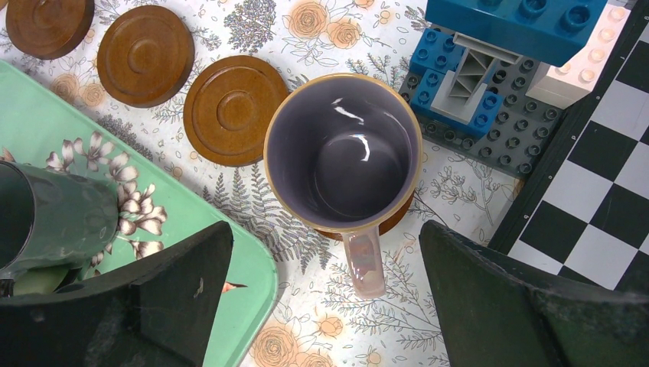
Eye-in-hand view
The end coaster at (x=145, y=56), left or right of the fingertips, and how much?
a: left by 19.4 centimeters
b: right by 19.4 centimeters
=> a
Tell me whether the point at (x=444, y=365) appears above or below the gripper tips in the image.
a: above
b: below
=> b
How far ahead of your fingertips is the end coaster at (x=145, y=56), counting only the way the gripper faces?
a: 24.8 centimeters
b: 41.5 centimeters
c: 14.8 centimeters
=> a
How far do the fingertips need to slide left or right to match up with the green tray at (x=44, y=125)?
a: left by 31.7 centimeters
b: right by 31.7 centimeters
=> a
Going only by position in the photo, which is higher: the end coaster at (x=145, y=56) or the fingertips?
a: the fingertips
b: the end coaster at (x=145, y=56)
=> b
